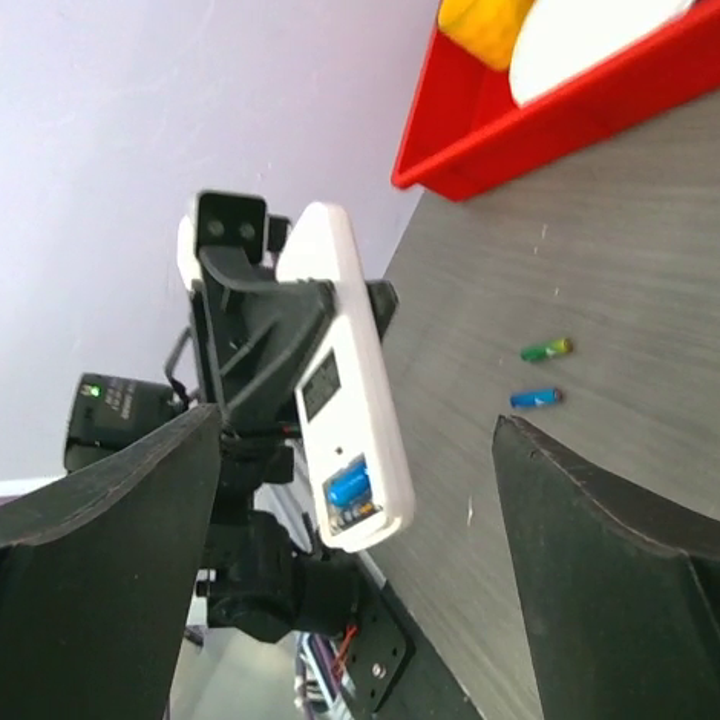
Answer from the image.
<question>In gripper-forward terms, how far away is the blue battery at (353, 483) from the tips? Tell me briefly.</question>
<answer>About 0.7 in.</answer>
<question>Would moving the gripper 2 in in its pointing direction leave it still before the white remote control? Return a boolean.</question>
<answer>False</answer>
